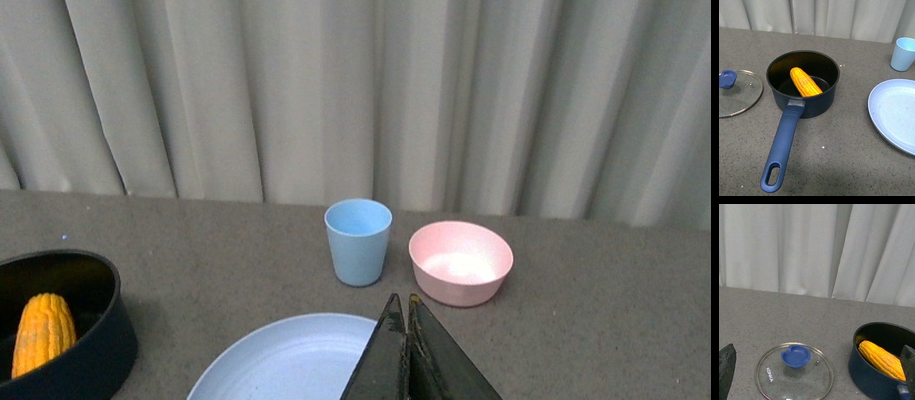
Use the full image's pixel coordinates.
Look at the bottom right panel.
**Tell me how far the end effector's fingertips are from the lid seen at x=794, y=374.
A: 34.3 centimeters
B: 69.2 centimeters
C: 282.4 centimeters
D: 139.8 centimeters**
A

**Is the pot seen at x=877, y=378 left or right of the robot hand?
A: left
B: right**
B

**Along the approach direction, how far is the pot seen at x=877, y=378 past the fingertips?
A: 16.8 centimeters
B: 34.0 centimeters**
A

